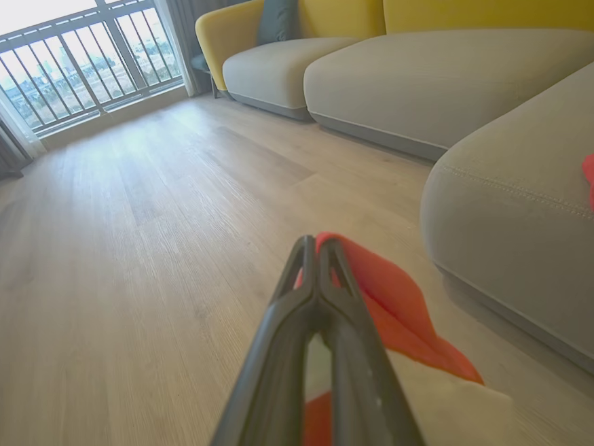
<question>how far away is the spot at pixel 419,77 from the spot at pixel 391,52
In m, please. Return JSON.</question>
<answer>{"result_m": 0.36}</answer>
<question>Figure out whether the spot at pixel 391,52 or the spot at pixel 433,227 is nearer the camera. Return JSON.</question>
<answer>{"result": "spot at pixel 433,227"}</answer>
<question>Depth check: is the spot at pixel 100,96 in front of the spot at pixel 419,77 from the camera's point of view? Return JSON.</question>
<answer>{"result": false}</answer>
<question>Tell me if the spot at pixel 418,96 is farther away than the spot at pixel 206,18. Return JSON.</question>
<answer>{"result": false}</answer>
<question>Using depth, how far is the spot at pixel 206,18 from the spot at pixel 156,11? In m, please. Return JSON.</question>
<answer>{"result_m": 1.06}</answer>
